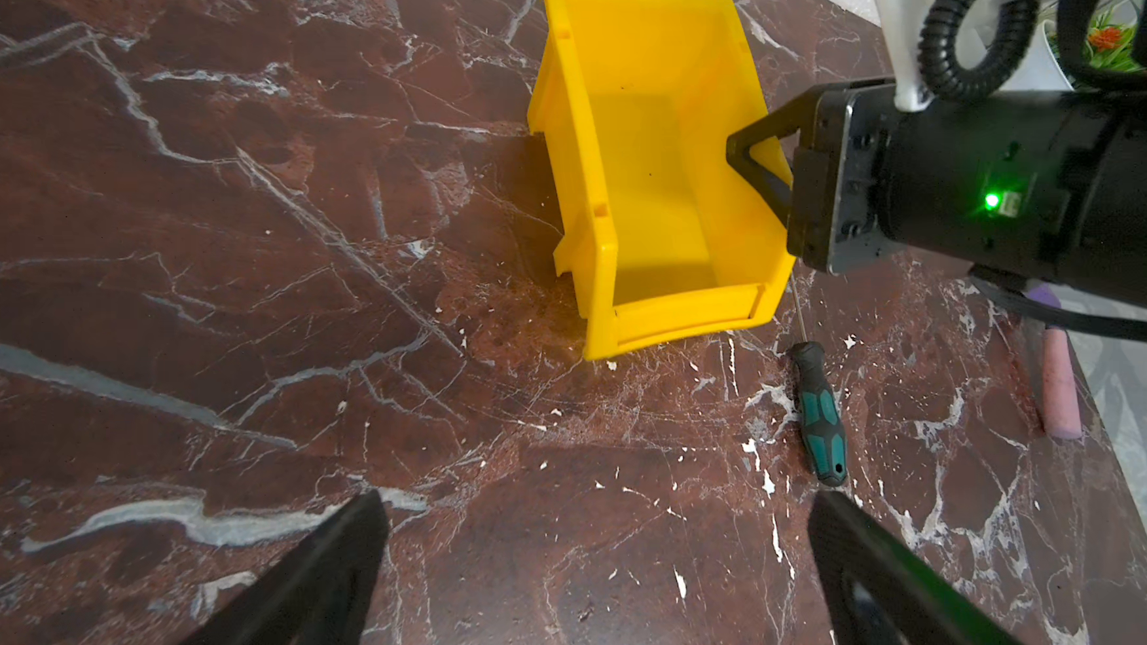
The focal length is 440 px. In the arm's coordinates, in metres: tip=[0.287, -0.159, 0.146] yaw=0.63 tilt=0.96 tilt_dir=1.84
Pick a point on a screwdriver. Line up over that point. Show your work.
Screwdriver: at (816, 416)
Where the gripper would land: (468, 493)
Error right in the image ≈ 0.219 m
Error up in the image ≈ 0.039 m
Image right, in the arm's axes = (cos(yaw), sin(yaw)) = (cos(0.63), sin(0.63)) = (0.808, 0.589)
Image up, in the arm's axes = (-sin(yaw), cos(yaw)) = (-0.589, 0.808)
Move = error right · image right + error up · image up = 0.219 · (0.808, 0.589) + 0.039 · (-0.589, 0.808) = (0.154, 0.161) m
Target = tip + move = (0.287, -0.159) + (0.154, 0.161) = (0.441, 0.002) m
Length of the move = √(0.154² + 0.161²) = 0.223 m
Lined up before moving (within 0.02 m)? 0.223 ≥ 0.02, so no
